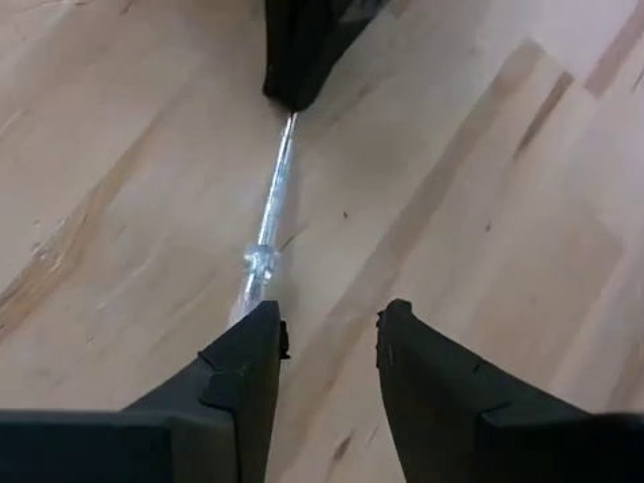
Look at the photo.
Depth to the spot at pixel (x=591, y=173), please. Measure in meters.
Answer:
0.187
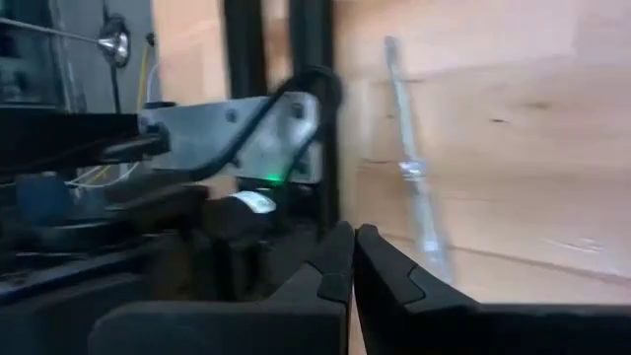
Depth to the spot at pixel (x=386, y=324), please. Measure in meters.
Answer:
0.064
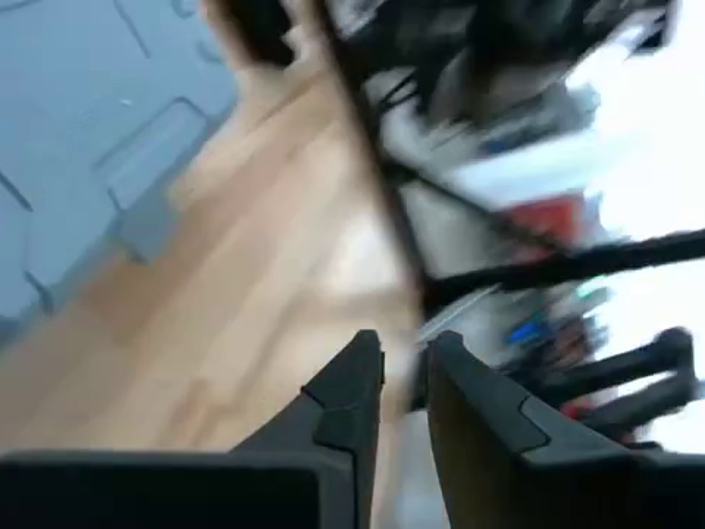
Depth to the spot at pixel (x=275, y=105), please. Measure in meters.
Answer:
0.413
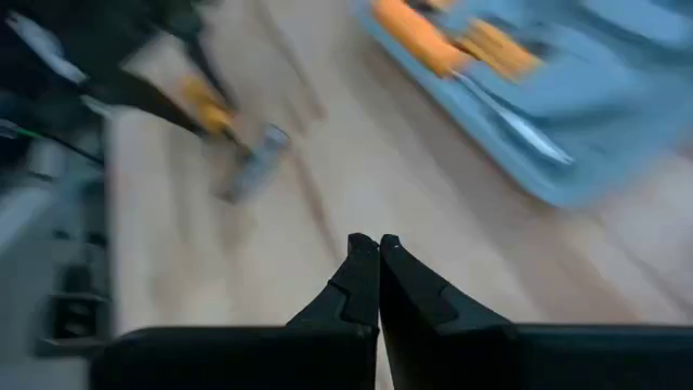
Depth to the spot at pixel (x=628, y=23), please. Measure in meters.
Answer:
0.157
